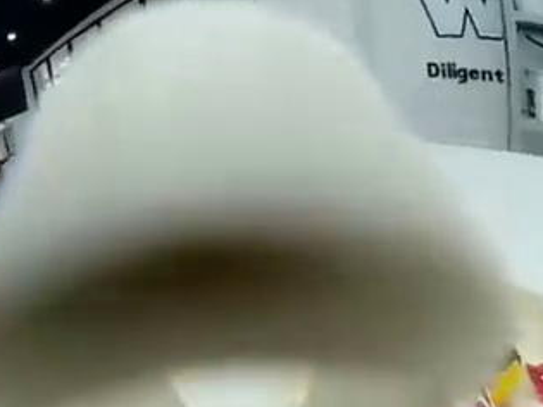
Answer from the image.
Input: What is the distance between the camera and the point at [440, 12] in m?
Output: 1.97
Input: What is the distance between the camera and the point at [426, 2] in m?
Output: 1.99
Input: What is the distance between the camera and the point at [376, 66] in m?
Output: 2.31
